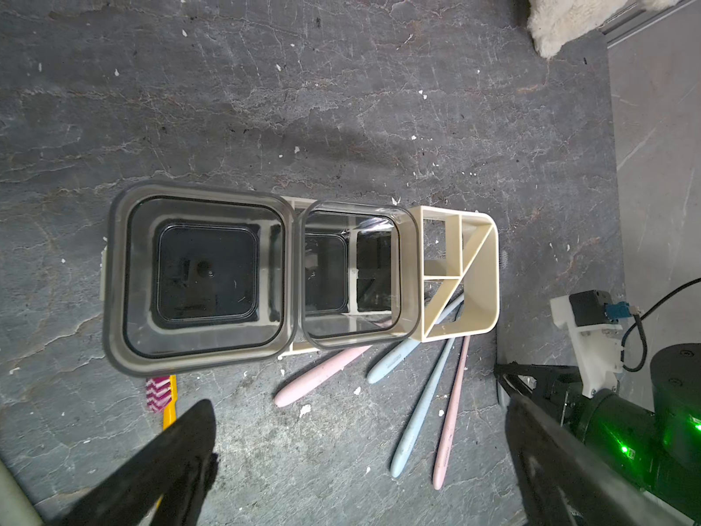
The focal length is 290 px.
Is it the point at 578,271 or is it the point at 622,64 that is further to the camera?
the point at 622,64

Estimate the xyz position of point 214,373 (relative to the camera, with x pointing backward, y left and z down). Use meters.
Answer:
(-0.236, 0.104, 0.079)

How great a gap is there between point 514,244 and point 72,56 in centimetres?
47.0

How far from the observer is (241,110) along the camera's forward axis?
0.809 ft

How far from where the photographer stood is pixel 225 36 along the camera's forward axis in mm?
242

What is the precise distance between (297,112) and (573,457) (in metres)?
0.28

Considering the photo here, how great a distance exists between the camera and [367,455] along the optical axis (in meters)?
0.29

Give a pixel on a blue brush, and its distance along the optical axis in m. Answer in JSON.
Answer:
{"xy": [390, 364], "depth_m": 0.298}

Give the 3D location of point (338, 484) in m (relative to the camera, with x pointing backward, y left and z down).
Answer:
(-0.278, 0.010, 0.189)

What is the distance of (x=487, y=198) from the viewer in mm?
376

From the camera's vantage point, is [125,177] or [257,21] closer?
[125,177]

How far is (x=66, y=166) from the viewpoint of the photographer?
0.655 feet

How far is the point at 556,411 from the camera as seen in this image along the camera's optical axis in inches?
10.63

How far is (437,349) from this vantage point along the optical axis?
13.12 inches

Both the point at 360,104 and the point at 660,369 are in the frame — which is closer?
the point at 660,369

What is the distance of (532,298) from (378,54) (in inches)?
14.12

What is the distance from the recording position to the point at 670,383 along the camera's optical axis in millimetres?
187

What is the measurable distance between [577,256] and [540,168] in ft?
0.50
